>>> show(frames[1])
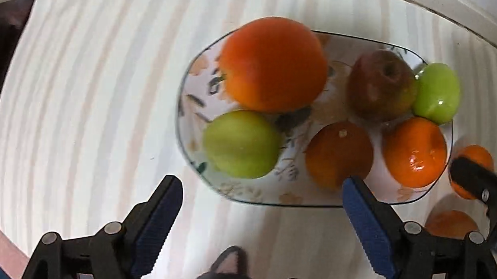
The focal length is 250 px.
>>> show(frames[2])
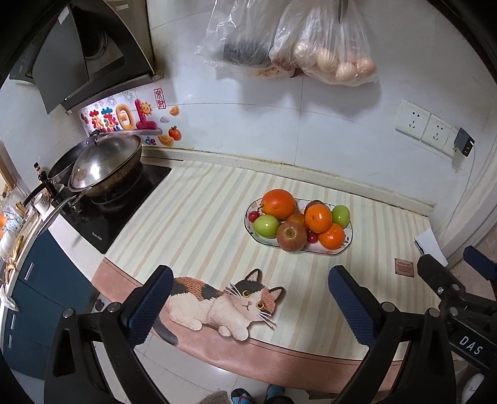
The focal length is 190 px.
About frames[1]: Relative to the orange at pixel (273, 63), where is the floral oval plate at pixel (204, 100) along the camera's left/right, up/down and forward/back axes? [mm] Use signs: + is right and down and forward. (-60, 22, 58)
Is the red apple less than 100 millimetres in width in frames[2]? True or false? true
